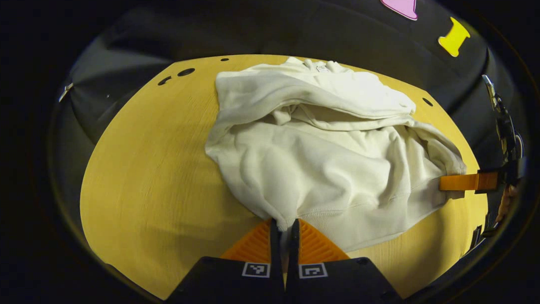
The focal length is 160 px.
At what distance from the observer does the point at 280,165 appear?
179 millimetres

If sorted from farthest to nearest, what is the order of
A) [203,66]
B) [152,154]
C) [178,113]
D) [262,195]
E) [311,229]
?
[203,66] → [178,113] → [152,154] → [262,195] → [311,229]

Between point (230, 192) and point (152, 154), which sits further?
point (152, 154)

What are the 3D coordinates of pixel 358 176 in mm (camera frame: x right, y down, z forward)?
(104, 33, 165)

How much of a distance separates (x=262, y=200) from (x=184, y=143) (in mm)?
148

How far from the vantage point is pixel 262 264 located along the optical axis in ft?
0.230

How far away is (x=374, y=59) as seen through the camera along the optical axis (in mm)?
353

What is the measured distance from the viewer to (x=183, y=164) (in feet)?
0.624

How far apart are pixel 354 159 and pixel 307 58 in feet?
1.449

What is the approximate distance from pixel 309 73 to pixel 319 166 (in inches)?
10.58

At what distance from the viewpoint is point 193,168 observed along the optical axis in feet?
0.623

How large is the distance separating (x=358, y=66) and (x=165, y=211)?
2.144 feet

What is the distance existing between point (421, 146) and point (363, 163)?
151 millimetres

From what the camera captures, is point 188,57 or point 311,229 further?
point 188,57

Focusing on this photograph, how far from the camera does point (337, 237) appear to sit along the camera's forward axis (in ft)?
0.402

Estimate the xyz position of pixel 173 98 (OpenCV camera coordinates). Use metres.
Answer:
(-0.222, -0.133, 0.295)

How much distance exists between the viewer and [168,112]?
260 millimetres

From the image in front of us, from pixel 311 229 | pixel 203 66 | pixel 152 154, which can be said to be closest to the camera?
pixel 311 229

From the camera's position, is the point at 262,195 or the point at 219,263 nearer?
the point at 219,263

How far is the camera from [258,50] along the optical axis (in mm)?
419

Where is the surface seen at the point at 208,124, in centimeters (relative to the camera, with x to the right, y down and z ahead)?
(-9.7, -4.7, 23.3)

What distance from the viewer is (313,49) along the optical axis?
389 mm
